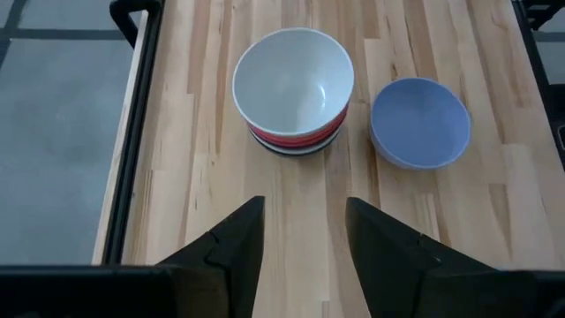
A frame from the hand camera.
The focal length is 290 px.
In the end effector frame, the vertical misalignment between the approach axis and the white bowl at pixel column 293, row 74 is 3.3 cm up.
Relative to the end effector, the blue bowl at pixel column 420, row 120 falls on the right.
In camera coordinates, the blue bowl at pixel column 420, row 120 has a depth of 48.0 cm.
